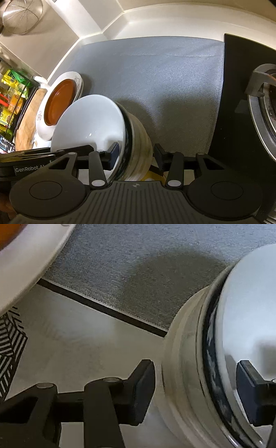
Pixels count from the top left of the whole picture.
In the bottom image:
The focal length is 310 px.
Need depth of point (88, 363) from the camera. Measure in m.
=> 0.193
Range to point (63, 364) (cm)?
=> 18.9
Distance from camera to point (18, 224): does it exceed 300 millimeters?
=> no
